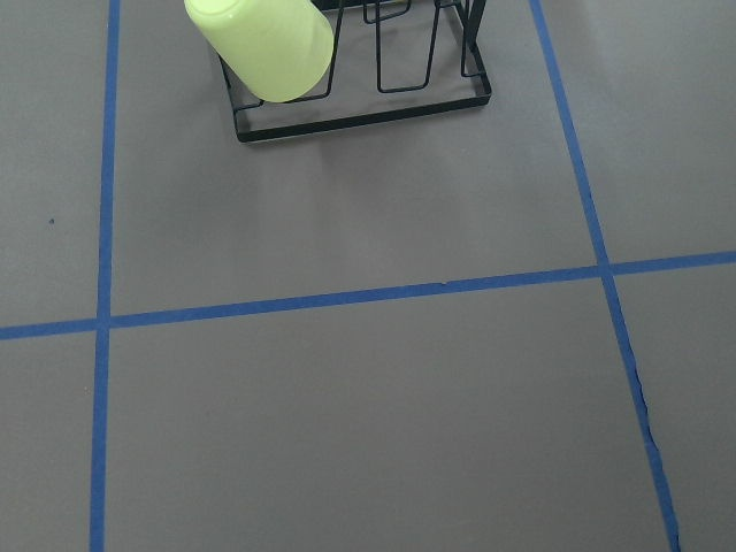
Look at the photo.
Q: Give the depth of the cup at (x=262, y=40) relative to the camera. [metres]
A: Maybe 0.330 m.
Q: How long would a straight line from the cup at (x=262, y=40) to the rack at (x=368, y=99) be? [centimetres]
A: Around 15.9 cm, point to point.
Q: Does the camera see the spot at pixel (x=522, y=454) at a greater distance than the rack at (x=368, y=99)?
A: no
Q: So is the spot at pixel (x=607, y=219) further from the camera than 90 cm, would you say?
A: no
